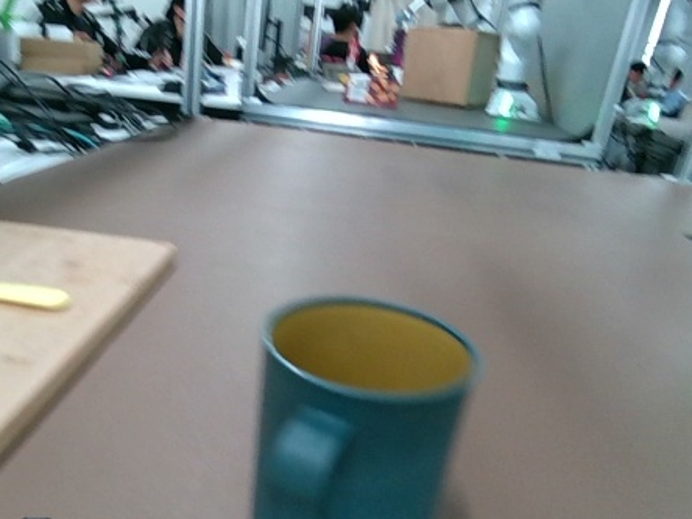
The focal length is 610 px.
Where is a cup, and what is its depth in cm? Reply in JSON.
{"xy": [376, 468], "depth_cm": 19.2}
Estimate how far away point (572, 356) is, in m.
0.45
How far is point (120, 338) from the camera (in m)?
0.41
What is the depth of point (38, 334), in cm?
36.6
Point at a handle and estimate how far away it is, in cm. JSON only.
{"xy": [309, 444], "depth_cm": 18.1}
